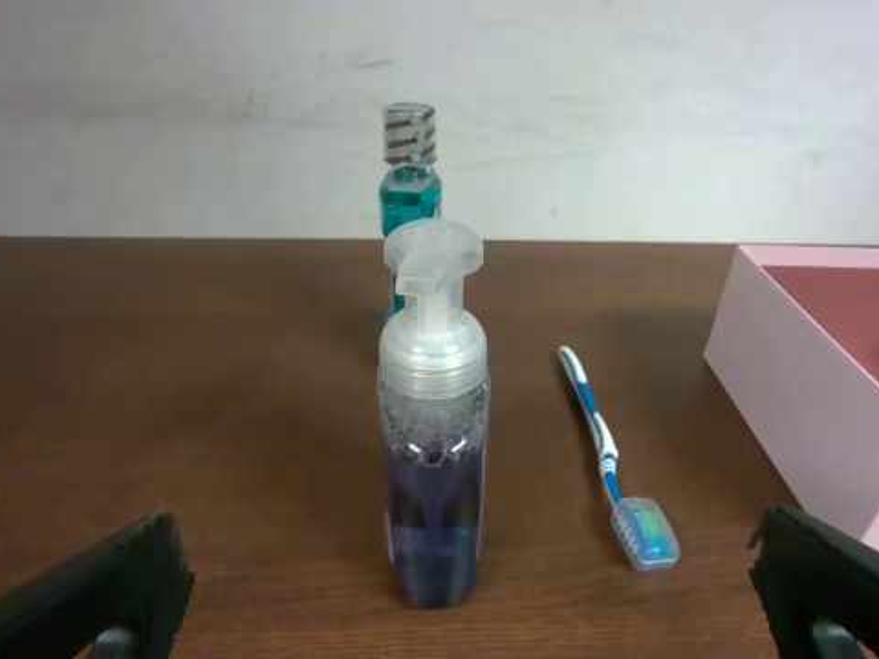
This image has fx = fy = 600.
Is the teal bottle beyond where the jaws end up after a 5 in advance along their pointing direction? yep
Compute the depth of the blue toothbrush in camera coordinates. It's 11.7 in away.
How far across, left or right, is the blue toothbrush from the jaws? My estimate is 3.3 in right.
